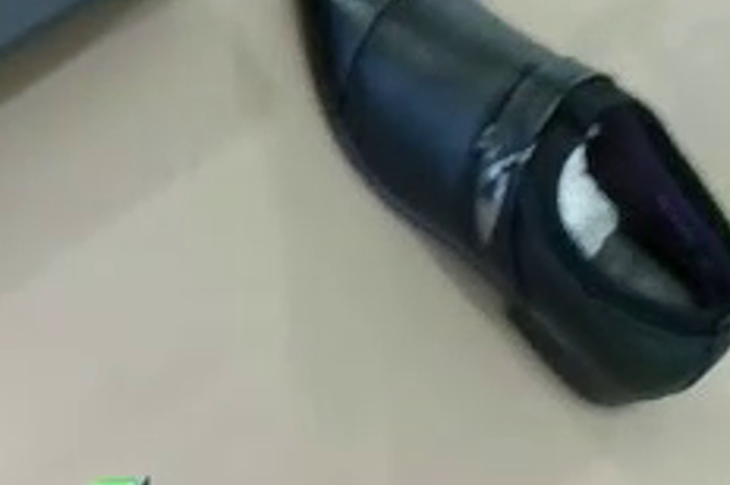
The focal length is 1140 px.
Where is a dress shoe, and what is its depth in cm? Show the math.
Location: (505, 146)
Endpoints: (422, 227), (582, 67)
Apparent size = √((582 - 422)² + (227 - 67)²) = 226 px
True size ≈ 9.8 cm
Distance from the camera = focal length · true size / apparent size = 1140 · 9.8 / 226 = 49.4 cm
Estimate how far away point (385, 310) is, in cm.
49.7
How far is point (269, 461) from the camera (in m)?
0.45
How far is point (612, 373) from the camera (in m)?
0.48
